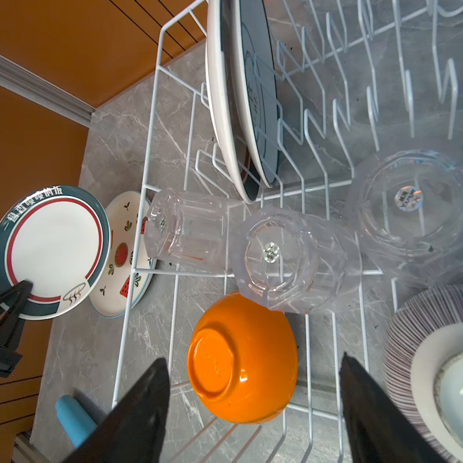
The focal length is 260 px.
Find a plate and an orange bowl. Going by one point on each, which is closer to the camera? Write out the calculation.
Plate: at (52, 236), depth: about 40.0 cm
Orange bowl: at (243, 349), depth: about 22.2 cm
Comparison: 22.2 < 40.0
Closer to the camera: orange bowl
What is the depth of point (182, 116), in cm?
46.8
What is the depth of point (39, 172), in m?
0.64
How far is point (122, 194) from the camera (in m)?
0.51
